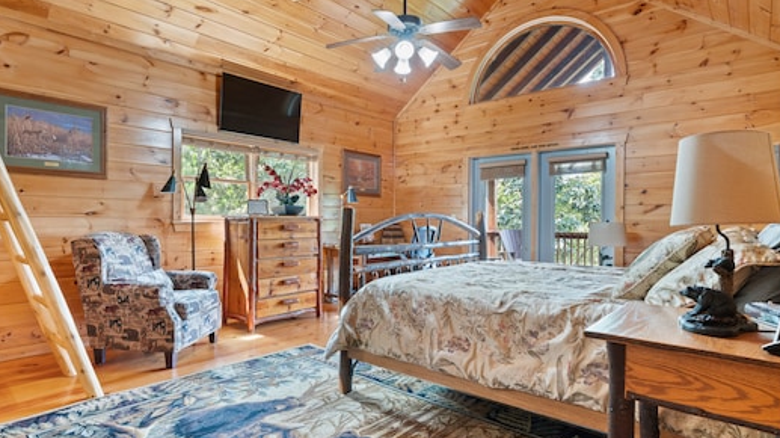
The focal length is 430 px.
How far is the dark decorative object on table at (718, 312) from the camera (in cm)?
119.4
